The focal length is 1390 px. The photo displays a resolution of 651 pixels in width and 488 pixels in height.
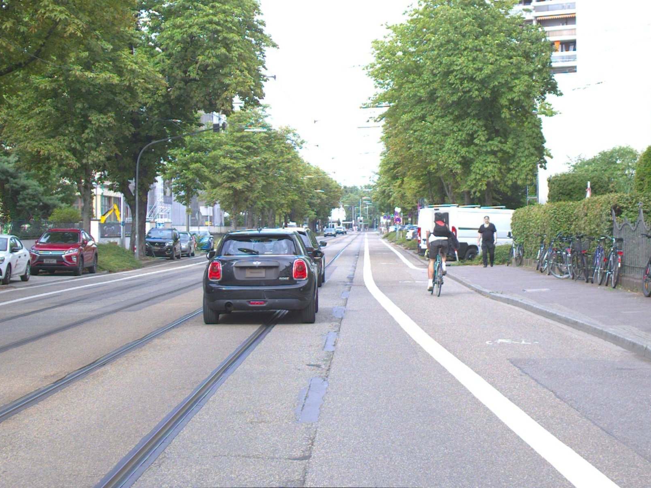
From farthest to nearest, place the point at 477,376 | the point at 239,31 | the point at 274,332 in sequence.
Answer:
1. the point at 239,31
2. the point at 274,332
3. the point at 477,376

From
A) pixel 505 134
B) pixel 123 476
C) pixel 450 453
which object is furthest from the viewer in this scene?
pixel 505 134

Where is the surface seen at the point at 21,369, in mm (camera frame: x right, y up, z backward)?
(-3173, -1301, -14529)

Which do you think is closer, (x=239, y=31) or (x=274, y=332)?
(x=274, y=332)

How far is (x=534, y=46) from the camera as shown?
216 ft

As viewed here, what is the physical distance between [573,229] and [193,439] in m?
29.1

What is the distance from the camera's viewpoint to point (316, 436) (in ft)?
32.6

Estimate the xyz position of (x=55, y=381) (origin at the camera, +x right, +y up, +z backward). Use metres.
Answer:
(-2.64, -1.33, -13.60)

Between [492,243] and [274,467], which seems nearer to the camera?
[274,467]

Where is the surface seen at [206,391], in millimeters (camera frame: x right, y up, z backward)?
(-1096, -1341, -12794)

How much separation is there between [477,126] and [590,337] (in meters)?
45.2

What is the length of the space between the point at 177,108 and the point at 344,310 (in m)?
41.2

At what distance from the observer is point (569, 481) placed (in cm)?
822

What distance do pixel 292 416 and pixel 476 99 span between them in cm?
5378

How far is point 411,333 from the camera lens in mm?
19106

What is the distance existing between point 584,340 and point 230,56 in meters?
49.3

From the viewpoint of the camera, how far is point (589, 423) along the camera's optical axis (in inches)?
423

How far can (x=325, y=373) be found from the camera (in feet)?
46.3

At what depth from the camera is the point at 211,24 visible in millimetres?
60568

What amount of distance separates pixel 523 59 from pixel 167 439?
2093 inches

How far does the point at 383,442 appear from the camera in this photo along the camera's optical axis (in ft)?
32.2

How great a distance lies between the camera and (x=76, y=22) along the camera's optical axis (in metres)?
34.4

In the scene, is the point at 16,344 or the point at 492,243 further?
the point at 492,243
